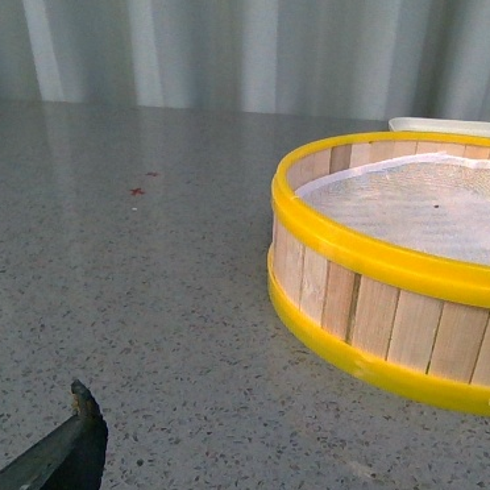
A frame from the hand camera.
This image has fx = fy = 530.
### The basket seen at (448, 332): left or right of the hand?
right

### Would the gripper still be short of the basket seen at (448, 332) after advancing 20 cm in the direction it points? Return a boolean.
False

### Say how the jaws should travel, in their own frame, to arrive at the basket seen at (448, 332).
6.0 cm to the right, 4.1 cm down, 9.8 cm forward

